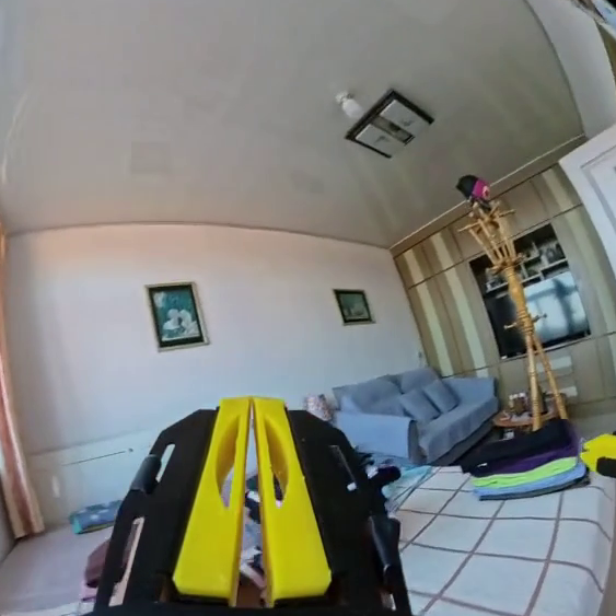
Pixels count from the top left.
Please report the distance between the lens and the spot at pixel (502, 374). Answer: Looks like 4.632 m.
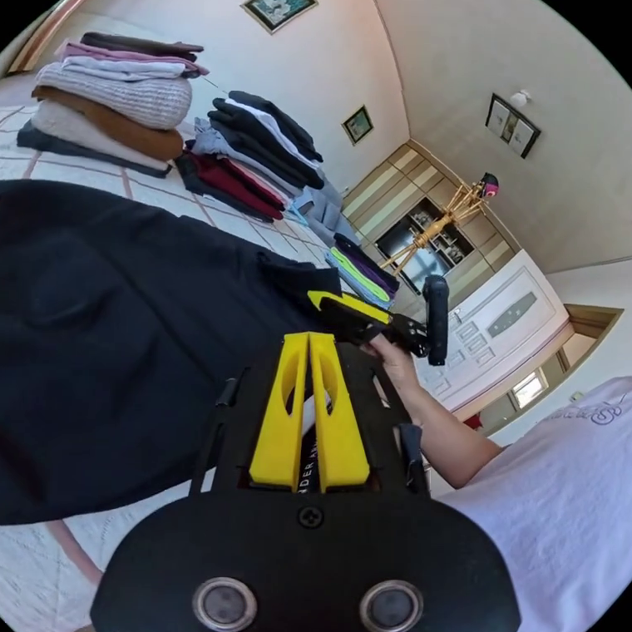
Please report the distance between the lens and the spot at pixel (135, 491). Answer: Looks like 0.101 m.
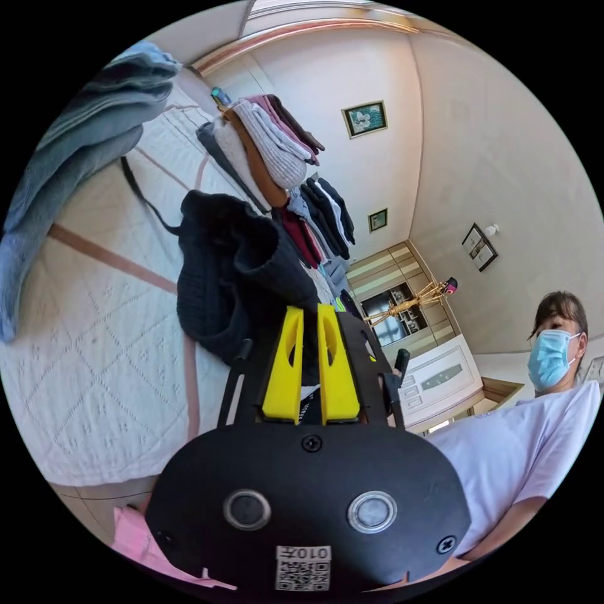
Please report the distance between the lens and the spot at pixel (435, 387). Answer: Looks like 2.654 m.
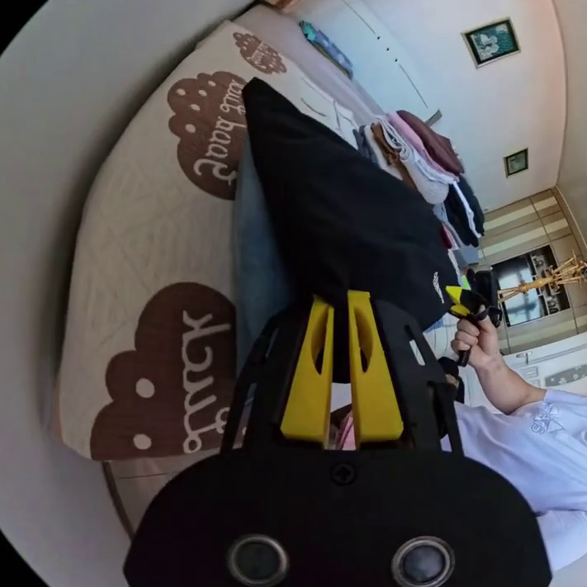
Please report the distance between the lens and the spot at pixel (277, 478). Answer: Looks like 0.046 m.
